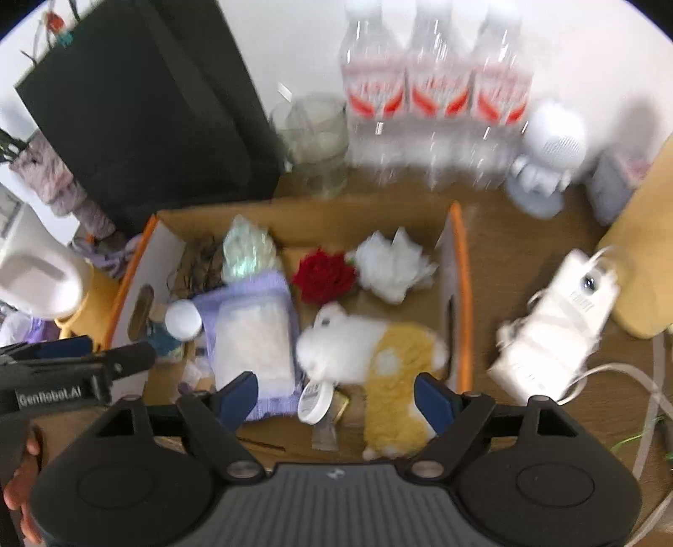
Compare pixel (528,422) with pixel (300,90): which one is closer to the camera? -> Pixel (528,422)
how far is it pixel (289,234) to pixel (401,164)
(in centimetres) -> About 17.3 centimeters
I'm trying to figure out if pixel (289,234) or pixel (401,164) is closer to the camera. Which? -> Pixel (289,234)
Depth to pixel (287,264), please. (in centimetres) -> About 32.4 centimeters
